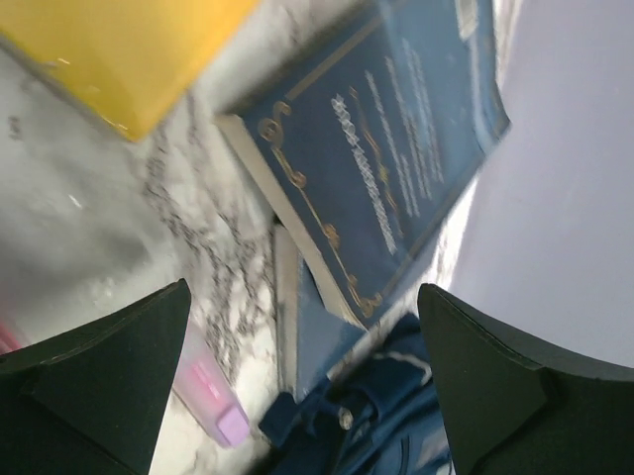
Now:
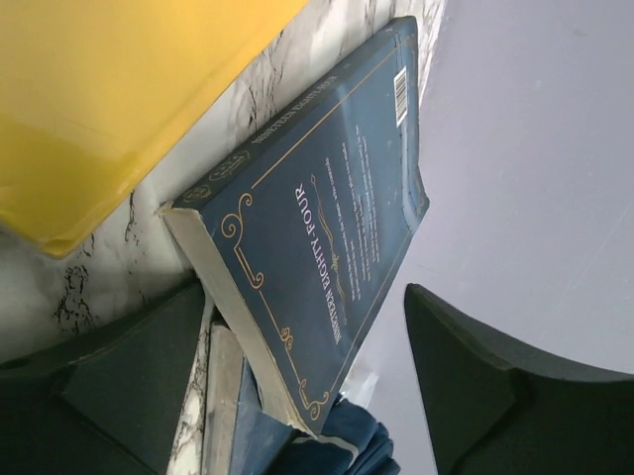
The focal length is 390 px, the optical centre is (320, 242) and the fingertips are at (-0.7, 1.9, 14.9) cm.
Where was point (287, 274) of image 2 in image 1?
[328, 178]
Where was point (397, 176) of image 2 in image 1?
[465, 94]
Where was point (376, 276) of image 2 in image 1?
[439, 196]
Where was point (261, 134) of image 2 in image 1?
[301, 52]
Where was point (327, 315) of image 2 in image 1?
[376, 222]
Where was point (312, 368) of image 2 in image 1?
[362, 269]
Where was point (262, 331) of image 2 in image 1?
[304, 224]
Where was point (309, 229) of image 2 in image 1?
[349, 138]
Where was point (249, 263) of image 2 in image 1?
[289, 163]
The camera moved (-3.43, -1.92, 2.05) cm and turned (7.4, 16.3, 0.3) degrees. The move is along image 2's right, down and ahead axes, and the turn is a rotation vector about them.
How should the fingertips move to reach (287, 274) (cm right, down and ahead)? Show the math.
Same point in image 1: (328, 178)
Lens distortion: small
Corrected for the turn = (328, 178) rotated by (-7.4, -16.3, -0.3) degrees = (215, 228)
Parallax in x = 215 − 287 = -72 px
Pixels from centre = 215 − 320 = -105 px
Depth = (focal length × move right − pixels from centre × move ahead) ÷ parallax = (390 × (-3.43) − (-105) × 2.05) ÷ (-72) = (-1337.7 − (-215.25)) ÷ (-72) = -1122.45 ÷ (-72) = 15.6 cm
Right of the camera = (x − centre x) × depth ÷ focal length = (287 − 320) × 15.6 ÷ 390 = -1.3 cm
Down from the camera = (y − centre y) × depth ÷ focal length = (274 − 242) × 15.6 ÷ 390 = 1.3 cm
Offset = (right, down, depth) − fingertips = (-1.3, 1.3, 15.6) − (-0.7, 1.9, 14.9) = (-0.6, -0.6, 0.7) cm
If I closed now, would that point be between the fingertips? maybe
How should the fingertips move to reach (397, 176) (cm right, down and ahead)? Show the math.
Same point in image 1: (465, 94)
Lens distortion: small
Corrected for the turn = (465, 94) rotated by (-7.4, -16.3, -0.3) degrees = (344, 156)
Parallax in x = 344 − 397 = -53 px
Pixels from centre = 344 − 320 = 24 px
Depth = (focal length × move right − pixels from centre × move ahead) ÷ parallax = (390 × (-3.43) − 24 × 2.05) ÷ (-53) = (-1337.7 − 49.2) ÷ (-53) = -1386.9 ÷ (-53) = 26.2 cm
Right of the camera = (x − centre x) × depth ÷ focal length = (397 − 320) × 26.2 ÷ 390 = 5.2 cm
Down from the camera = (y − centre y) × depth ÷ focal length = (176 − 242) × 26.2 ÷ 390 = -4.4 cm
Offset = (right, down, depth) − fingertips = (5.2, -4.4, 26.2) − (-0.7, 1.9, 14.9) = (5.9, -6.3, 11.3) cm
If I closed now, would that point be between the fingertips? no
